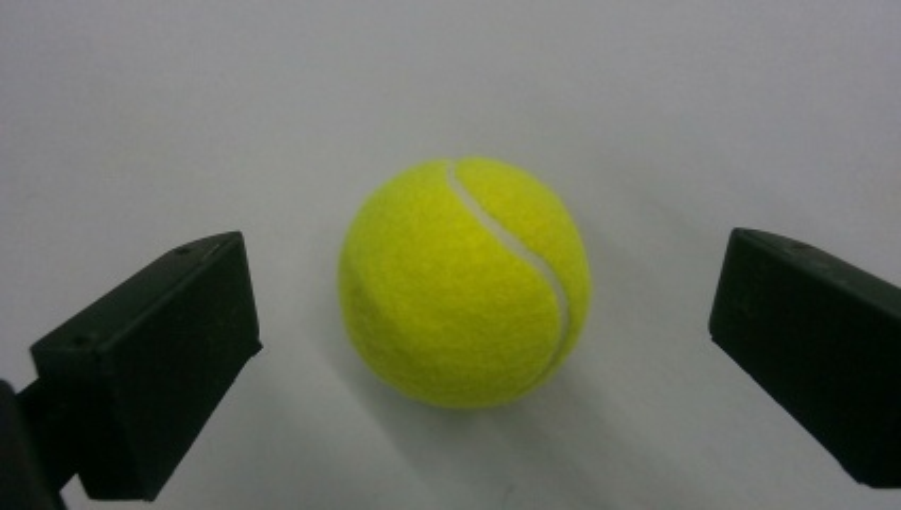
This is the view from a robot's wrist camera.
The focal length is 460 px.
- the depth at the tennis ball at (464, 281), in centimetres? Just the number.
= 9.7
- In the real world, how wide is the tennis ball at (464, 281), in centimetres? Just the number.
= 6.1
